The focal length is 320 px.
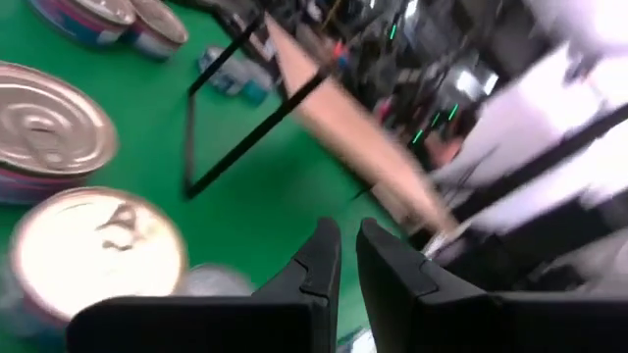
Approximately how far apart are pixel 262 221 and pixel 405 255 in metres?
0.336

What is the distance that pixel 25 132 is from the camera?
0.183m

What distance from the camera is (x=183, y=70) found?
47.1 centimetres

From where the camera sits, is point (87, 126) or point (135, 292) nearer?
point (135, 292)

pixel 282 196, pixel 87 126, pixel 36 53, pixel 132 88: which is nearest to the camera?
pixel 87 126

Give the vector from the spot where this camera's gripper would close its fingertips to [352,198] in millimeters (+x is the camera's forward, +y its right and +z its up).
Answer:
(619, 72, -24)

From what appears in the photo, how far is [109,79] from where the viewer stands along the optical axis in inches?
13.01

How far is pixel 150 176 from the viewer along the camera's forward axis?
29.4cm

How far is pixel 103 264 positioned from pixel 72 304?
1.04 inches

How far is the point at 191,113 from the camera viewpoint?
0.416 m

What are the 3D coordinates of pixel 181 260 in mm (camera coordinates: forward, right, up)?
(209, -90, -53)

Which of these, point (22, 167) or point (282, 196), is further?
point (282, 196)

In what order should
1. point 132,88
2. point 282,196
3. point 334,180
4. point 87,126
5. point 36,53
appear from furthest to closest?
point 334,180, point 282,196, point 132,88, point 36,53, point 87,126

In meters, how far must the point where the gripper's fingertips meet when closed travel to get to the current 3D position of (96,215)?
0.156

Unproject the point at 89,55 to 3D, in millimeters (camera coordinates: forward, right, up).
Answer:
(330, -238, 131)

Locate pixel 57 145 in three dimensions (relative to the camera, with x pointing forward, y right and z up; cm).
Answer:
(19.4, -16.1, 2.1)

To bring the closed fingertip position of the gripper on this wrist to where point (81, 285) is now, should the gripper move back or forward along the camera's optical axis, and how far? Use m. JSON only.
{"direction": "forward", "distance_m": 0.044}

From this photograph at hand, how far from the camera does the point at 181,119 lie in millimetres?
392

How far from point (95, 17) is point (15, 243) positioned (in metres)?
0.262

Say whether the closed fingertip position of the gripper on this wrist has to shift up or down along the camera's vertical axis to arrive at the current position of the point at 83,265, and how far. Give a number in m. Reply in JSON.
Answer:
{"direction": "down", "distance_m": 0.025}

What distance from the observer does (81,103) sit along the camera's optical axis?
22.2 cm

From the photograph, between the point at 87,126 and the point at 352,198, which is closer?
the point at 87,126

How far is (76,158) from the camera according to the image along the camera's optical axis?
19.9 cm

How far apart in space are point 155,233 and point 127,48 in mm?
301

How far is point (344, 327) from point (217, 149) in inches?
10.96

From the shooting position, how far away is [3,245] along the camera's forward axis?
174mm

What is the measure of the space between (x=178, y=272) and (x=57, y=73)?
0.740 ft
